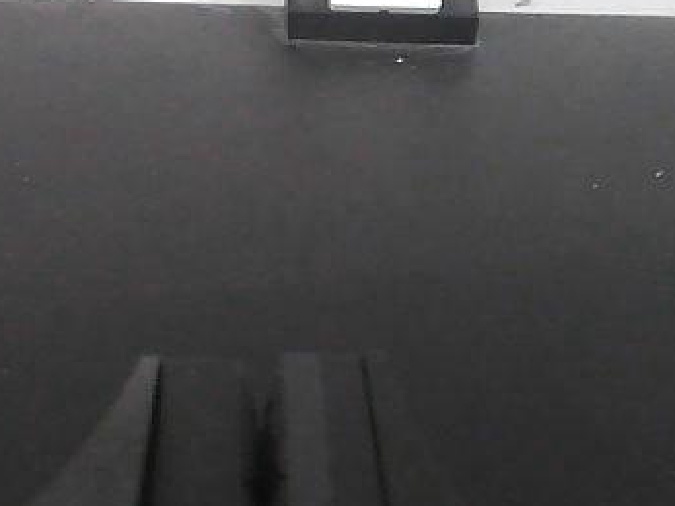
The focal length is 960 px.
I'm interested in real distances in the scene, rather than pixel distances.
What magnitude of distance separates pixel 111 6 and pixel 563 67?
364mm

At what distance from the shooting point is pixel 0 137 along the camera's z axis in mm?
548

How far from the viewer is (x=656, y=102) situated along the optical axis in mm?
661

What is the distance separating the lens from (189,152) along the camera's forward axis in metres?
0.55

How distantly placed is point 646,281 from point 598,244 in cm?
3.5

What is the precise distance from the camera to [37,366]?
0.37 metres

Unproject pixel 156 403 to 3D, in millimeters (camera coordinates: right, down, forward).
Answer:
(-19, 16, 103)

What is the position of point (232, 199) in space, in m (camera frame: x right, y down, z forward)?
(-0.055, -0.028, 0.500)

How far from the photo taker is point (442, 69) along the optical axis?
695 mm

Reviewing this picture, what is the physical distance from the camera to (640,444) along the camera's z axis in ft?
1.18

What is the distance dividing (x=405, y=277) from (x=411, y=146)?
0.15 m

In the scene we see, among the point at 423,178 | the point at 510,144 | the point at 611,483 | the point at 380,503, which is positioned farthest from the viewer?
the point at 510,144

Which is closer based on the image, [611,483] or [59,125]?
[611,483]

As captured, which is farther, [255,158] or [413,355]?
[255,158]

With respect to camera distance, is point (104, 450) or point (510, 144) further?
point (510, 144)

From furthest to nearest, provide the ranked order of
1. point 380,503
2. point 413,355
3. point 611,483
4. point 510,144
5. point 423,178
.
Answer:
point 510,144, point 423,178, point 413,355, point 611,483, point 380,503

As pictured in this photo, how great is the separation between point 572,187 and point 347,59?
0.743 ft

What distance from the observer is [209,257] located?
45.0 cm

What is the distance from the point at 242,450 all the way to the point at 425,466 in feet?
0.06

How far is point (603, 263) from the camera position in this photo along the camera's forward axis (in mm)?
470

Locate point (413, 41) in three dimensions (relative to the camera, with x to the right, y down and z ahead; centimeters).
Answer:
(5.9, -16.3, 73.8)

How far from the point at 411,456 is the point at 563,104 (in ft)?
1.90

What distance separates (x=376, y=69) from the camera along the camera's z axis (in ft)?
2.25
